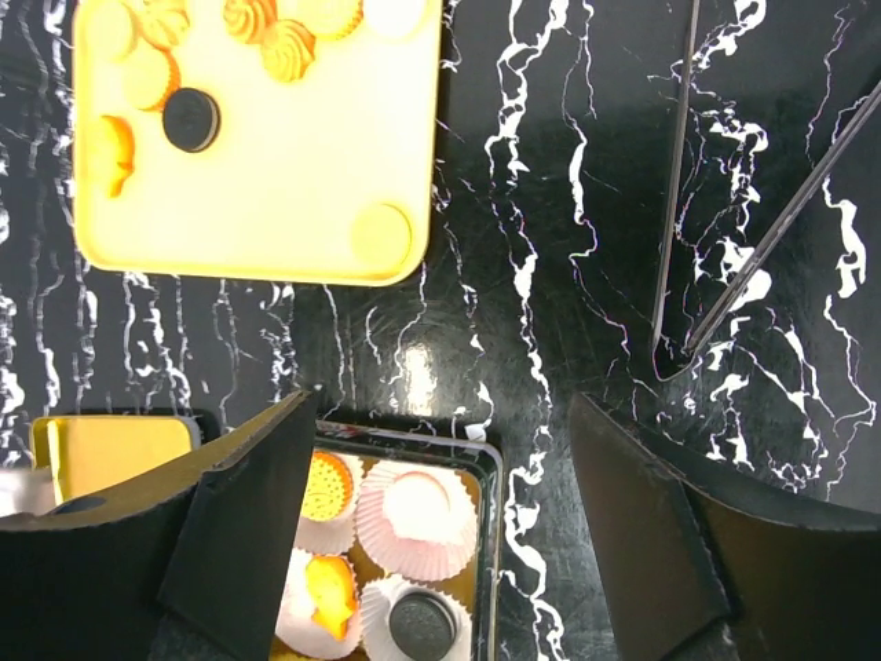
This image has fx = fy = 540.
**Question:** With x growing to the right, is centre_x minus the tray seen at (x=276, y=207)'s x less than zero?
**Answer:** no

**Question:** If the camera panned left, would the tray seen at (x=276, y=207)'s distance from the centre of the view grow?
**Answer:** no

